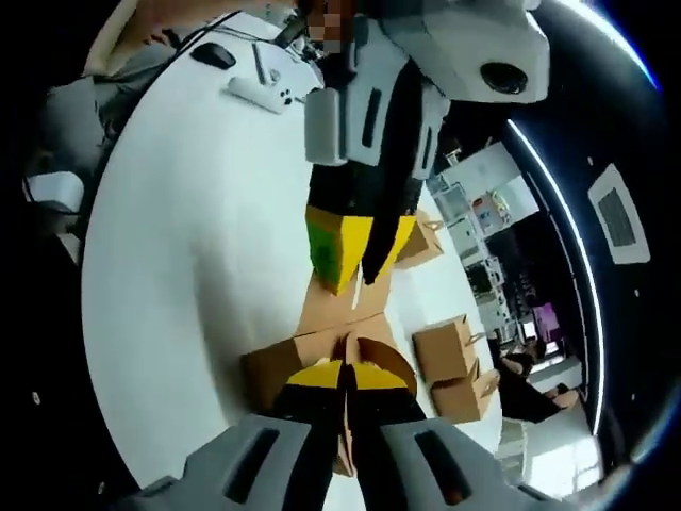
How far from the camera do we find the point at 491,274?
2630 mm

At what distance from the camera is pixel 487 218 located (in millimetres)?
3248

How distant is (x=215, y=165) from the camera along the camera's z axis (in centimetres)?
20.6

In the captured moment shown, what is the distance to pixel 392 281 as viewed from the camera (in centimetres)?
38.6

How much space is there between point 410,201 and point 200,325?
173mm

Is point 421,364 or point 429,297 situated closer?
point 421,364

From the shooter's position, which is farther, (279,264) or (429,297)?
(429,297)

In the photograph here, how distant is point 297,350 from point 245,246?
0.126 meters

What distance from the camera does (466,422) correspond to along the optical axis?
28.9cm

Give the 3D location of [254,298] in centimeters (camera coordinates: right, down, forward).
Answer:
(-8.1, 3.7, 18.9)

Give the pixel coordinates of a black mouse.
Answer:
(213, 53)

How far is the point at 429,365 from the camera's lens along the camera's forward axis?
13.28 inches

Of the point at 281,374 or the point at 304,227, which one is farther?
the point at 304,227

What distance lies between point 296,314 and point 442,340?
25.2cm

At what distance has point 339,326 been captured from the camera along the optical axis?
0.486 feet

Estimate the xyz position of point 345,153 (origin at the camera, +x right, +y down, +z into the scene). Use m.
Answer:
(0.000, -0.039, 0.079)

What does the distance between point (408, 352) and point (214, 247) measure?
0.313 meters

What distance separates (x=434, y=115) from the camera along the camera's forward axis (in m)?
0.108
